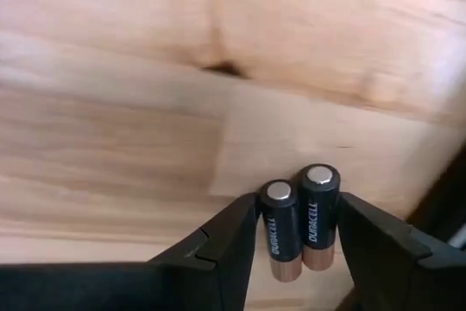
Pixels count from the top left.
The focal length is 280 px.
To pick up the battery @ 278,198, how wide is it across (m)?

0.012

